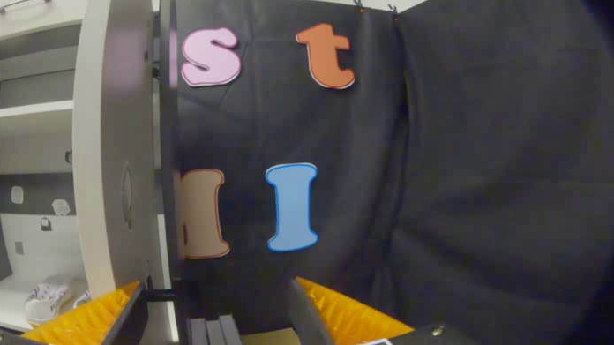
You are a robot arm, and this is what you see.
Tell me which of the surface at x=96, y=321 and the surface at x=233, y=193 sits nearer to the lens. The surface at x=96, y=321 is nearer.
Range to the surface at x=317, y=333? 10.4 cm, roughly.
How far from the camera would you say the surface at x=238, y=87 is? That's 78.8 cm.
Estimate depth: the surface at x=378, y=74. Its depth is about 89.0 cm.
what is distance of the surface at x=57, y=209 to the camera Depth: 46.5 cm.
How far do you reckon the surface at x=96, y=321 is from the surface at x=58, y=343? About 2.5 cm, straight-line.
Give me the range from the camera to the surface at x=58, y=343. 5.5 cm or so.
